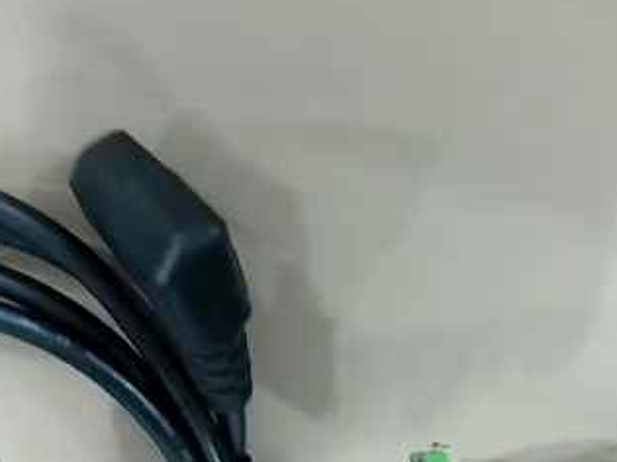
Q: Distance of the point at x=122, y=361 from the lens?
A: Approx. 14.2 cm
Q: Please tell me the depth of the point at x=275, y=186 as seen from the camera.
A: Approx. 15.1 cm
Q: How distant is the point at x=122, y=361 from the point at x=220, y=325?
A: Approx. 3.0 cm
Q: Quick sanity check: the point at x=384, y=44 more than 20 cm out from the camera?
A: No
